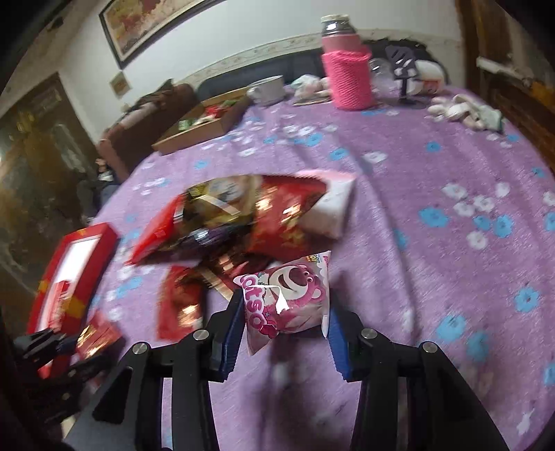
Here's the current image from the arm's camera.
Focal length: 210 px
> So how far is the spot at (x=148, y=260) from the spot at (x=214, y=393) (inches)?
6.6 inches
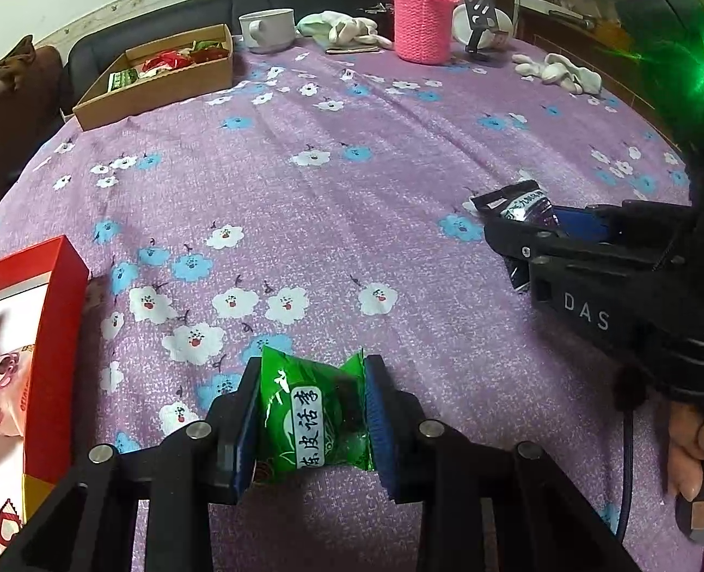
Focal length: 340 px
> So how far is the spot at (x=280, y=173) from the spot at (x=456, y=280) (inches)?
5.1 inches
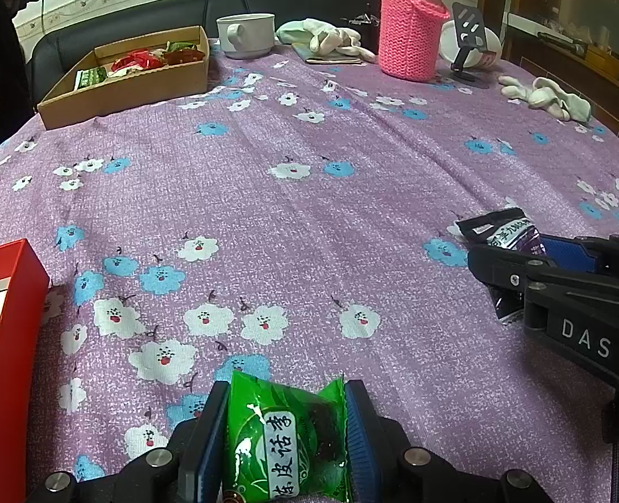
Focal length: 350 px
> So how far is the spot at (x=286, y=109) from the spot at (x=39, y=399) (inches)?
11.2 inches
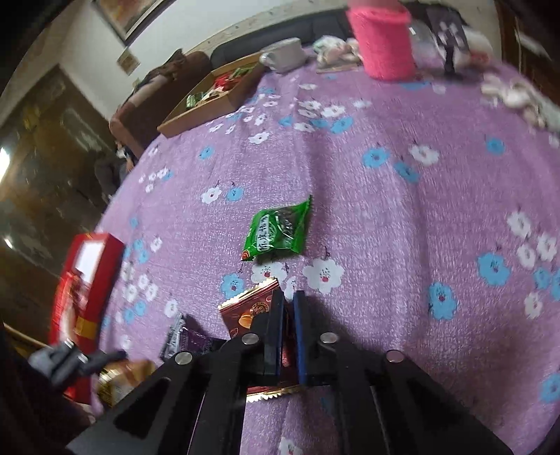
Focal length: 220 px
> So how far is the spot at (x=119, y=227) from the spot at (x=116, y=311) (inches)?
6.1 inches
